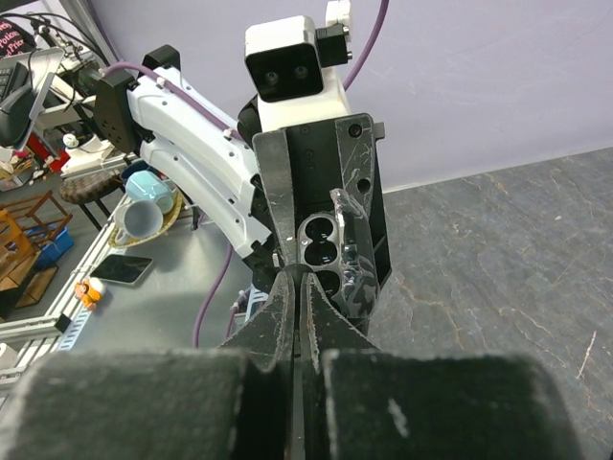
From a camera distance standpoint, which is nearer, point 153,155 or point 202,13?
point 153,155

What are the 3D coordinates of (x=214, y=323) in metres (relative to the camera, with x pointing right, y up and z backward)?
(-0.150, -0.153, -0.617)

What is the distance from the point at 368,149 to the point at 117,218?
74.2 cm

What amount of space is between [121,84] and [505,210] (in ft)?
1.92

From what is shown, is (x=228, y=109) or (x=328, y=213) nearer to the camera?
(x=328, y=213)

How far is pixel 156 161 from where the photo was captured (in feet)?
1.56

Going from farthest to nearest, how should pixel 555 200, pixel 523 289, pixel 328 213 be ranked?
1. pixel 555 200
2. pixel 523 289
3. pixel 328 213

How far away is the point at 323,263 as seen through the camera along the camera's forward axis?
0.19 meters

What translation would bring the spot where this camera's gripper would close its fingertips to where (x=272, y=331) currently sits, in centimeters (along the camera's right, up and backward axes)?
(-0.6, -0.3, 6.0)

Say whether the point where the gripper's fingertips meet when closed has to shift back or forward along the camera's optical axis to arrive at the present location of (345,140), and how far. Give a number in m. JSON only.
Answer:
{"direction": "forward", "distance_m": 0.066}

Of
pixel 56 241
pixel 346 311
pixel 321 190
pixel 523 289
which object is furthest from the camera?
pixel 56 241

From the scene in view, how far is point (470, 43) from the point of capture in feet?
2.05

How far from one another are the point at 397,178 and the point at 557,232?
333 mm

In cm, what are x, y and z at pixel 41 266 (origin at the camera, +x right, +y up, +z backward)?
(-169.7, -23.3, -238.9)

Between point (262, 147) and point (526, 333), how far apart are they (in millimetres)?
420

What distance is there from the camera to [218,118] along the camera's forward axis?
15.72 inches

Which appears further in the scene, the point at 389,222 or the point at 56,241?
the point at 56,241

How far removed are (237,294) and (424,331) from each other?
31.7 cm

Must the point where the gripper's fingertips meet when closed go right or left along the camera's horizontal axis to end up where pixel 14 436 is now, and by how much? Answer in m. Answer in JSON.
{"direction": "left", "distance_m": 0.021}

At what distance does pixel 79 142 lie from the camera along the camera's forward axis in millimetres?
1249

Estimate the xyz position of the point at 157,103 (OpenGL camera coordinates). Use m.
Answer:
(-0.156, 0.135, -0.393)

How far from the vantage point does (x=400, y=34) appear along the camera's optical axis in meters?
0.62

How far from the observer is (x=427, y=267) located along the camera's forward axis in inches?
22.73

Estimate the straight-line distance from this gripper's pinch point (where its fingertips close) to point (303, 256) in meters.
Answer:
0.04

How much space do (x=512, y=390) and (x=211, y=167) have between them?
1.322 feet

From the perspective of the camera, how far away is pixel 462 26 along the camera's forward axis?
0.61 meters

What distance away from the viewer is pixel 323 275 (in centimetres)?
18.2
